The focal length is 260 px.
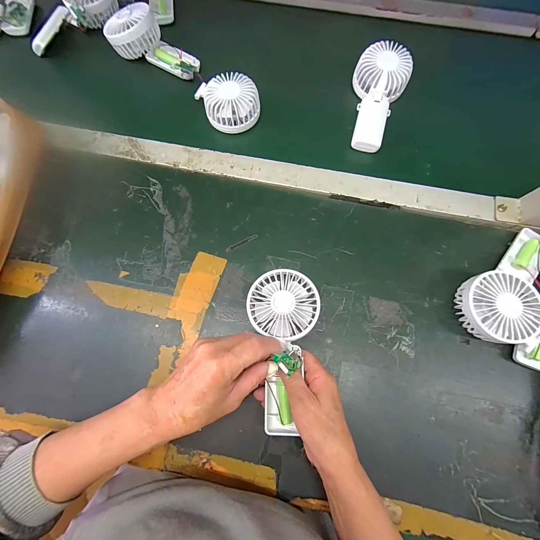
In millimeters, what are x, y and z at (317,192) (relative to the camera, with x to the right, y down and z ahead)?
(73, -119, 396)

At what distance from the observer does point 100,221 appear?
0.38m

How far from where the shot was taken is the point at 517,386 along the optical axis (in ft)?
1.07

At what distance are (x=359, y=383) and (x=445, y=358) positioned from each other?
11.8 centimetres

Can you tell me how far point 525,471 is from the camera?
30.0 centimetres

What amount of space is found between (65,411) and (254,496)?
0.25 meters

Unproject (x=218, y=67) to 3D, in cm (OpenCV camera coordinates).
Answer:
(-11.3, -44.6, 56.7)

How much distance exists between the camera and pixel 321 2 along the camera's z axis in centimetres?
51.8

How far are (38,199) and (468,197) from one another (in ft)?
2.10

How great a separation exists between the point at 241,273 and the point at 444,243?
0.30 metres

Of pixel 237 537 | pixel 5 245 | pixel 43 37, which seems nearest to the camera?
pixel 237 537

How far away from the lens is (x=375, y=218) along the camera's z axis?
38.9 centimetres

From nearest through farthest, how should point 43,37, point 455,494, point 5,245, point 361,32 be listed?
point 455,494 → point 5,245 → point 43,37 → point 361,32

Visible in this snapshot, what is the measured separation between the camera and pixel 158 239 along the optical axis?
38.0 cm

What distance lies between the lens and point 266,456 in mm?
306

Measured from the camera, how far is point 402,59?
409mm

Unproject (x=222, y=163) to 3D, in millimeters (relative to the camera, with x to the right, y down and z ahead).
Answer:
(-74, -167, 405)

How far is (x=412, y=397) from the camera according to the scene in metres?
0.32

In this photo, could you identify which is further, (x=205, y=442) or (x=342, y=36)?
(x=342, y=36)

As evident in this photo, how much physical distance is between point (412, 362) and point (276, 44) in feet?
2.22

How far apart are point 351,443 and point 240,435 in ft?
0.44

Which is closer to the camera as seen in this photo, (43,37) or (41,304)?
(41,304)

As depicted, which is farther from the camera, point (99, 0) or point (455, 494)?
point (99, 0)
